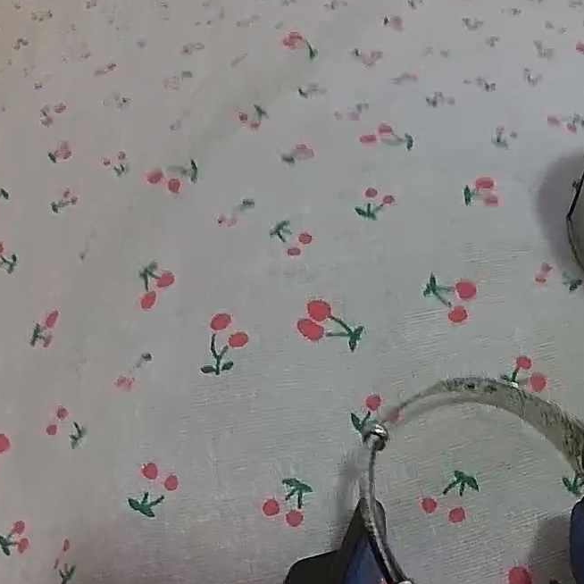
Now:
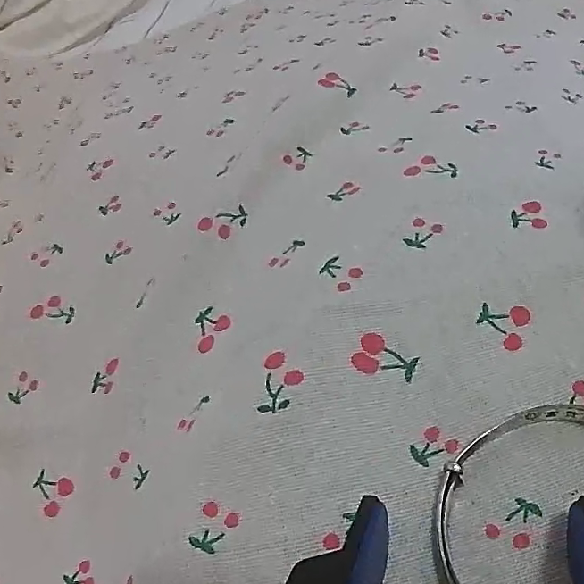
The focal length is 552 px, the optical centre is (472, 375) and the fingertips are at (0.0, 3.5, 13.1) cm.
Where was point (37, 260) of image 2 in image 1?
out of view
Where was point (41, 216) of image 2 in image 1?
out of view
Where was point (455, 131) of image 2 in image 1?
[414, 102]
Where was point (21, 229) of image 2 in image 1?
out of view
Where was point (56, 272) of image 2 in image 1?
[1, 219]
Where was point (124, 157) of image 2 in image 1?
[77, 104]
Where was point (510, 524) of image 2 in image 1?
[447, 497]
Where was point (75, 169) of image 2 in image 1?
[27, 113]
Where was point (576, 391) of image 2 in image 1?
[518, 366]
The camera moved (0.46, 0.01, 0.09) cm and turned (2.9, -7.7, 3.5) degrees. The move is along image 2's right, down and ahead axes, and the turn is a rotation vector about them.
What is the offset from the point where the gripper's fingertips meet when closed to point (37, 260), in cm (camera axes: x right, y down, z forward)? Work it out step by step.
In image 1: out of view, so can't triangulate
Depth ≈ 17.7 cm
Right of the camera ≈ -18.5 cm
Down from the camera ≈ -4.9 cm
Offset = (right, down, depth) − fingertips = (-18.5, -4.9, 17.7) − (0.0, 3.5, 13.1) = (-18.5, -8.4, 4.6) cm
Between the fingers? no
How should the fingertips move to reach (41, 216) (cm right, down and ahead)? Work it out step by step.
In image 1: out of view, so can't triangulate
Depth ≈ 19.4 cm
Right of the camera ≈ -20.4 cm
Down from the camera ≈ -7.5 cm
Offset = (right, down, depth) − fingertips = (-20.4, -7.5, 19.4) − (0.0, 3.5, 13.1) = (-20.4, -11.0, 6.3) cm
Between the fingers? no
